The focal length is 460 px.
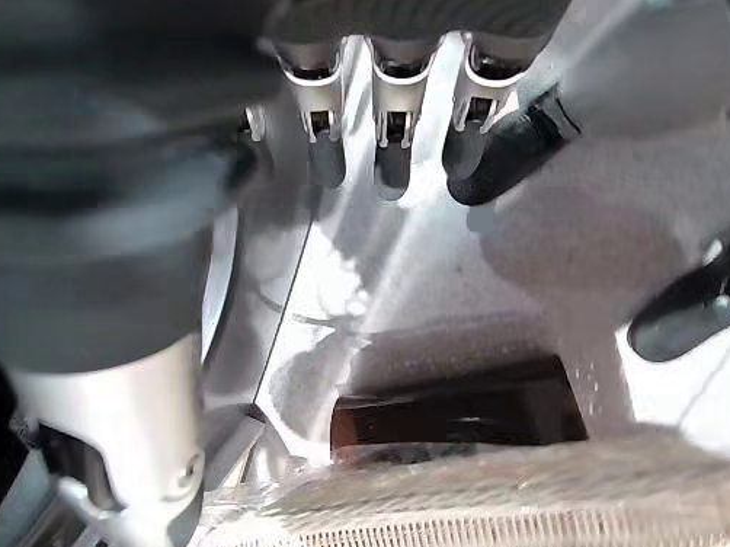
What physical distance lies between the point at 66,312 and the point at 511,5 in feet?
0.274

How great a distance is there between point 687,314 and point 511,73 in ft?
1.638

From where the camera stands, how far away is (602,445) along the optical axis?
0.292 meters

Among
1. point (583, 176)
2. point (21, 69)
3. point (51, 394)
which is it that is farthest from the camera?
point (583, 176)

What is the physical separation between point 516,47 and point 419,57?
1.36 inches

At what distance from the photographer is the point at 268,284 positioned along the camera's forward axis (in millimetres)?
596

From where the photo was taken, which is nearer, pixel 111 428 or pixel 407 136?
pixel 111 428

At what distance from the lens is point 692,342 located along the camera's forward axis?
519mm

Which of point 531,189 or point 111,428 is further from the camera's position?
point 531,189

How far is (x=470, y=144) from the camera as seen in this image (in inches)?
6.33

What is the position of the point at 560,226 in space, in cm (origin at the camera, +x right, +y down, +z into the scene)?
(22.4, -5.3, 55.2)

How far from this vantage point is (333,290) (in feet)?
1.974

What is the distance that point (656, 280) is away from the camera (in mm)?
551

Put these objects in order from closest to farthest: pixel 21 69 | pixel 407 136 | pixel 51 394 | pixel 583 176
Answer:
pixel 21 69, pixel 51 394, pixel 407 136, pixel 583 176

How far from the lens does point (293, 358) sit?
24.88 inches

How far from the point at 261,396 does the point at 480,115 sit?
58.2 centimetres

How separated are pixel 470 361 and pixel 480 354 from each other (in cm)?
1.6

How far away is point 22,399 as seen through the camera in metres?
0.075

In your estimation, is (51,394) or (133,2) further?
(51,394)

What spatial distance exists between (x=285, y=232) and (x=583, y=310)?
37.2 cm

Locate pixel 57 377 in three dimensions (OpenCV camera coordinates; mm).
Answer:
(-50, 17, 70)

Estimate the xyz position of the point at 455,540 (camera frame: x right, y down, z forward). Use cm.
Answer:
(6.1, 18.1, 30.8)

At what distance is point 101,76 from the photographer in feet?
0.167
